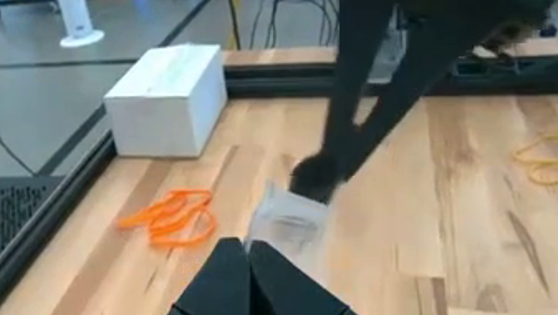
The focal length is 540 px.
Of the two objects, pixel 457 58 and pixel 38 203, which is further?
pixel 38 203

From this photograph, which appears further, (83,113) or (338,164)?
(83,113)

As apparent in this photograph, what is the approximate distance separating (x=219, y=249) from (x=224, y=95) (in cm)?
62.2

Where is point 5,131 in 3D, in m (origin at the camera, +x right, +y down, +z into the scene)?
(-1.249, -0.120, 2.305)

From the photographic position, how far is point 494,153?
57.7 cm

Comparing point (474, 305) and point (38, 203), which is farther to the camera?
point (38, 203)

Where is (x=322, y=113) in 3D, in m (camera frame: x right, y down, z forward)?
(0.050, -0.054, 0.681)

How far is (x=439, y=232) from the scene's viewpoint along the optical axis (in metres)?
0.481

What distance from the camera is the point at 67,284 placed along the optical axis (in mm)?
447

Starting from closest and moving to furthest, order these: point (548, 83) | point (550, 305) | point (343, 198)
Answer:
point (550, 305) < point (343, 198) < point (548, 83)

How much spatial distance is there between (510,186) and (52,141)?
2027 millimetres

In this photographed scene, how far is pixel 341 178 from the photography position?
0.642 ft

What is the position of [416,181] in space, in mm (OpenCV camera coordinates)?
(131, 24, 547)

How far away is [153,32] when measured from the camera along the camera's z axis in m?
3.290

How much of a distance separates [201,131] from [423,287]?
11.91 inches

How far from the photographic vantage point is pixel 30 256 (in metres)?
0.478

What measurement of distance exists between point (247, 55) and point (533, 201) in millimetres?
476

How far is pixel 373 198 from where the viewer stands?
20.78 inches

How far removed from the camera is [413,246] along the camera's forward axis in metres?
0.468

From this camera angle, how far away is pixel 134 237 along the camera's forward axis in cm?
49.9

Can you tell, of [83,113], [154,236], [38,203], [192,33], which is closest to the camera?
[154,236]

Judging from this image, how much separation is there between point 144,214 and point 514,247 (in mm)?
327

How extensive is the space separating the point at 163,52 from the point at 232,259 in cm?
63.5
